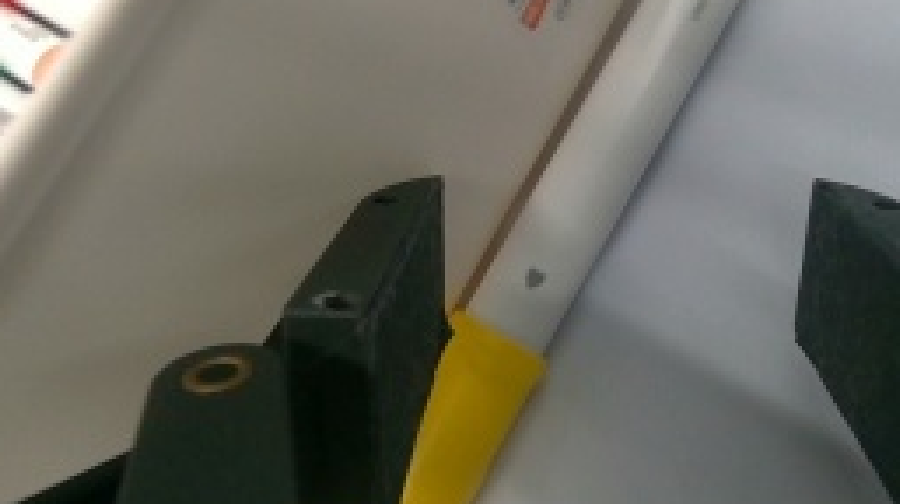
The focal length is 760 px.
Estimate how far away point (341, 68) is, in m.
0.084
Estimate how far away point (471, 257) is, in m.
0.123
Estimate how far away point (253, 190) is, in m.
0.080
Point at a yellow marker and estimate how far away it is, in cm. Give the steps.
Pixel: (604, 180)
Edges: (514, 229), (590, 271)
Apparent size = √((590 - 514)² + (271 - 229)²) = 87 px
Physical size ≈ 1.4 cm
Depth = focal length × physical size / apparent size = 760 × 1.4 / 87 = 12.2 cm
